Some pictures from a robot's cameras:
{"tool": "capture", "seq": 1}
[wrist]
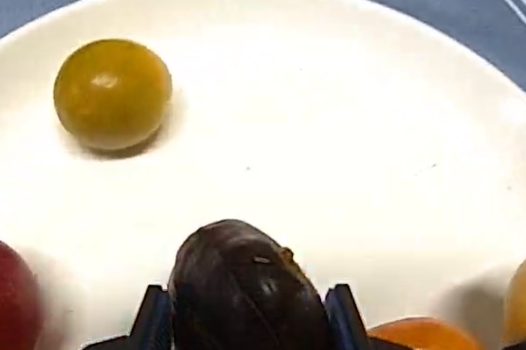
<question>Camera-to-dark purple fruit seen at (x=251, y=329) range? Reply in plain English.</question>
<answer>0.100 m from the camera.</answer>
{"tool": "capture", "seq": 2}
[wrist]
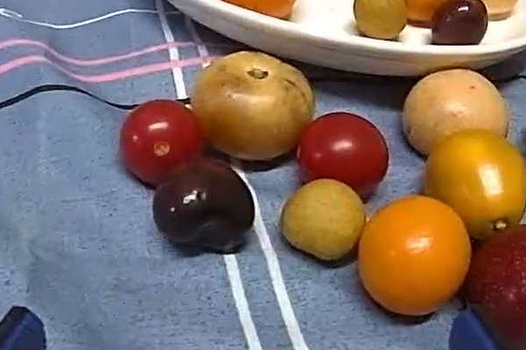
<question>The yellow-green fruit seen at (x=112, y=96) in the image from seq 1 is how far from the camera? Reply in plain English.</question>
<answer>Roughly 0.169 m.</answer>
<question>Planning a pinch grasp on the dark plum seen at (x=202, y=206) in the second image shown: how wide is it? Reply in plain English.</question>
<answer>Around 0.032 m across.</answer>
